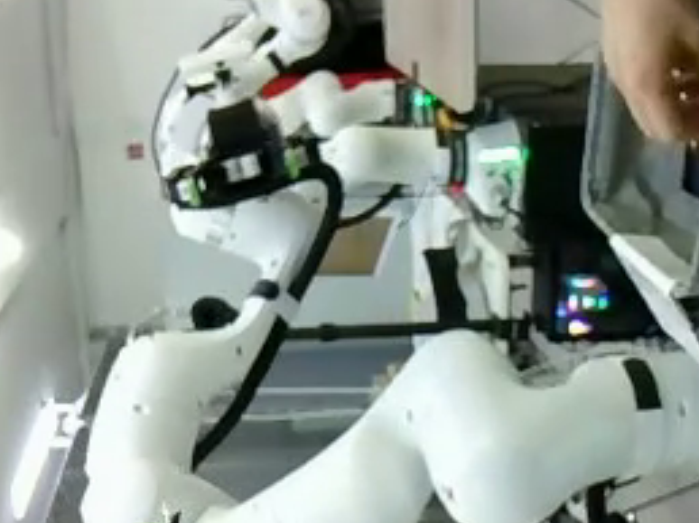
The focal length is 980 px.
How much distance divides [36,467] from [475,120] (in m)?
3.366

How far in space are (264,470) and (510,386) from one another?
451.7cm

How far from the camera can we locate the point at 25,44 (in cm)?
478.2

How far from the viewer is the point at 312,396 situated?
5942mm

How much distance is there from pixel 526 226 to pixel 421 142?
0.281 meters

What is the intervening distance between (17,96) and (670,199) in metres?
4.342

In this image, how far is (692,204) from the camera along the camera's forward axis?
2.681 ft

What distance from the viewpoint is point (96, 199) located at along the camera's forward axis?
575.5cm

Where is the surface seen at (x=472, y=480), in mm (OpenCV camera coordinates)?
(102, 183, 806)

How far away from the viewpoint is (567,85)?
2.153 m

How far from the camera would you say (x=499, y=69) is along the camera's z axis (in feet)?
6.792

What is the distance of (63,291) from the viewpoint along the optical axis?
539.9 centimetres

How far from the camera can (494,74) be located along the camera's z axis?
2.080 m

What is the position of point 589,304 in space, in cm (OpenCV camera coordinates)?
(50.9, 9.1, 206.0)

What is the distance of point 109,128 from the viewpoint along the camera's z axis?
5650mm

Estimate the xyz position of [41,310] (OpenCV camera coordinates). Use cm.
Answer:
(-159.3, 24.3, 495.4)
